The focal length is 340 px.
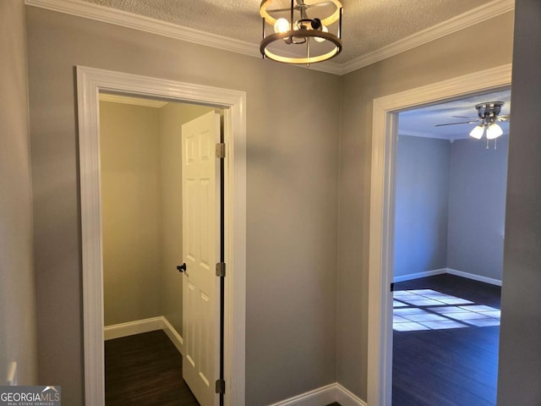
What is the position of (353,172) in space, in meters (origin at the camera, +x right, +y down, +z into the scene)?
(0.60, -0.22, 2.45)

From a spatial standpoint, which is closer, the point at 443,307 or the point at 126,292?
the point at 126,292

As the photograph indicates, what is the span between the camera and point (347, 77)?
8.20 feet

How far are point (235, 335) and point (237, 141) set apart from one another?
1.25m

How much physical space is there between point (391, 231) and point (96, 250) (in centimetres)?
179

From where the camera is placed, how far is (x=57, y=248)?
166 centimetres

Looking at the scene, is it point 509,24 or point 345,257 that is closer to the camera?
point 509,24

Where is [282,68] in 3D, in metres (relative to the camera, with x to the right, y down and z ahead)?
(0.08, -0.91, 2.29)

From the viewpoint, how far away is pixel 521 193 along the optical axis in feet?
2.33

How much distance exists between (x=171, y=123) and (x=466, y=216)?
5.55 meters

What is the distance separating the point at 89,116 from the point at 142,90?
31 centimetres

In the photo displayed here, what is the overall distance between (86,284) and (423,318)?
4.08 meters

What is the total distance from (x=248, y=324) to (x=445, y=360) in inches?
89.0

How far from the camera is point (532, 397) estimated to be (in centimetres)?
69

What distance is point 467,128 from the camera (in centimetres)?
544

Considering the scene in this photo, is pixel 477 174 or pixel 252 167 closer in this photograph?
pixel 252 167

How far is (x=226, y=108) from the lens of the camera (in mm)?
2135

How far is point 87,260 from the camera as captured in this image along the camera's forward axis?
5.66ft

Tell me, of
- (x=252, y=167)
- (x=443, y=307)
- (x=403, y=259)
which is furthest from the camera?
(x=403, y=259)

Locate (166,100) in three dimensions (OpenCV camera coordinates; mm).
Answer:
(-593, -589, 1940)

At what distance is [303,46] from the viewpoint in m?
2.09

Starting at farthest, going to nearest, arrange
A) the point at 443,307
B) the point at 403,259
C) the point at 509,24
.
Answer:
the point at 403,259 → the point at 443,307 → the point at 509,24

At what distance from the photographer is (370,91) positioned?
2.31 m
